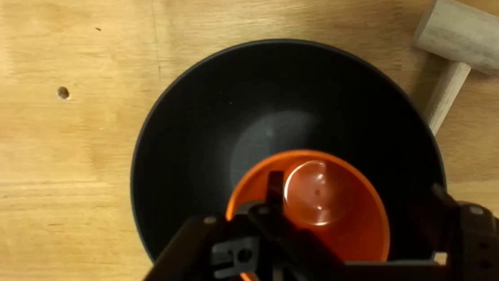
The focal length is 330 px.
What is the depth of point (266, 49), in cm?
17.0
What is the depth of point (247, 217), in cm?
12.0
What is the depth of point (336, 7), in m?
0.216
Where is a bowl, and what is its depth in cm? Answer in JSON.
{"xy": [188, 126], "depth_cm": 20.8}
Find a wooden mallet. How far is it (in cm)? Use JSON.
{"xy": [479, 39], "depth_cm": 18.3}
